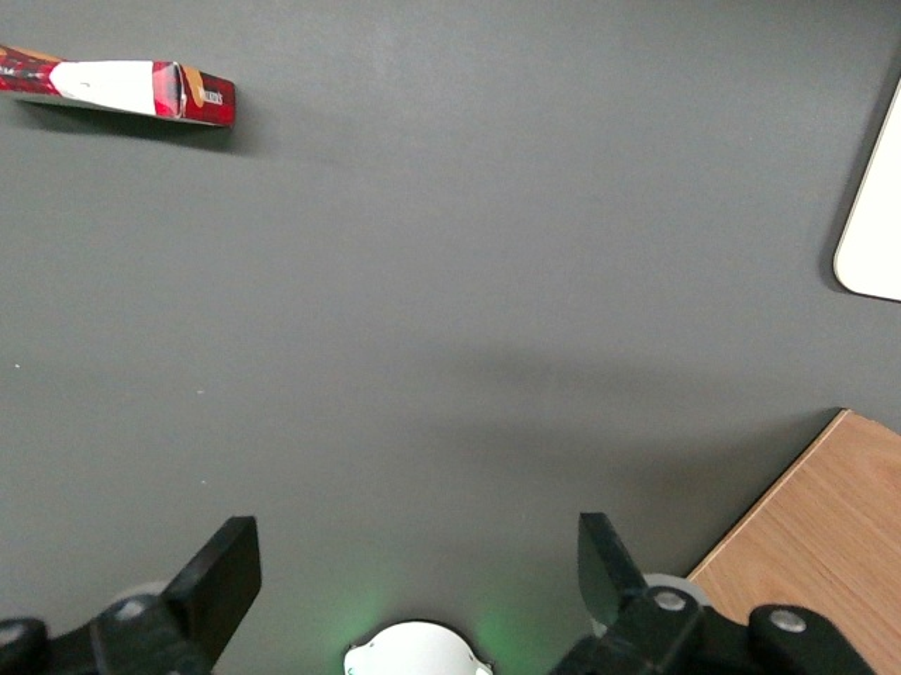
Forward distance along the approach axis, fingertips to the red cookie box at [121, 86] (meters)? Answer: In the gripper's forward direction, the gap from the tips to the red cookie box at [121, 86] measures 0.294 m.
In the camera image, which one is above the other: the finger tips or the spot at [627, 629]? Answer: The finger tips appear above the spot at [627, 629] in the camera image.
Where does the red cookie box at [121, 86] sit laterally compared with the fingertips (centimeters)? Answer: The lateral offset of the red cookie box at [121, 86] from the gripper fingertips is 24.2 cm left.
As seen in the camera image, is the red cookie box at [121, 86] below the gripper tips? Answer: No.
